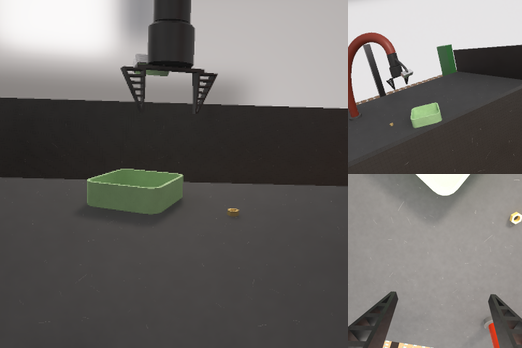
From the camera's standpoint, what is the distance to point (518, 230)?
265 mm

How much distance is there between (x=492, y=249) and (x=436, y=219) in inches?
6.11

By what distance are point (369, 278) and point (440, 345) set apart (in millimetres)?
534

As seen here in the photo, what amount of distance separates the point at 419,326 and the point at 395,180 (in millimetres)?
544

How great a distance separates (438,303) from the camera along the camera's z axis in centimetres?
44.9

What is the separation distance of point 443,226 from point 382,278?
24.9 centimetres

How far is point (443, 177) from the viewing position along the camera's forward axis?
22.0 centimetres

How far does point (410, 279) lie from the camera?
38.7 centimetres

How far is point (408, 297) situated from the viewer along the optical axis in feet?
1.44

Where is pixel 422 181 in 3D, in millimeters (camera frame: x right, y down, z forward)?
(-23, -144, 230)

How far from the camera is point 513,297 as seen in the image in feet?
1.32

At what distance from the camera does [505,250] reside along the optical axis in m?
0.30

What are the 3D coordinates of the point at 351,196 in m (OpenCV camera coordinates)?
(-0.162, -0.125, 0.260)

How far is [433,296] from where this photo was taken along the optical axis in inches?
16.82

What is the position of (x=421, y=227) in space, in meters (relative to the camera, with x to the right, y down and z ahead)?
(-0.029, -0.074, 0.284)

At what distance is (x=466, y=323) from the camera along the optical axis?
1.704 ft

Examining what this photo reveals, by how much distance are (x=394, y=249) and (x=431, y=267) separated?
105 mm
